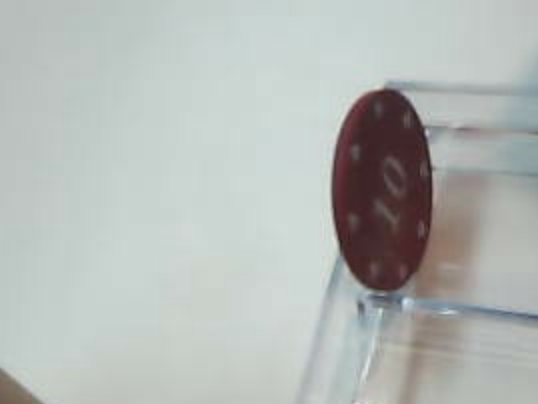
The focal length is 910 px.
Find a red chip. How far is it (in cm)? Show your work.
Location: (383, 151)
Opposite edges: (382, 91), (382, 289)
Apparent span = 289 − 91 = 198 px
Actual span ≈ 3.7 cm
Depth = focal length × actual span / apparent span = 910 × 3.7 / 198 = 17.0 cm
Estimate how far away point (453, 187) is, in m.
0.20
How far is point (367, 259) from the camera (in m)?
0.17
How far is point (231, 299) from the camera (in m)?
0.20
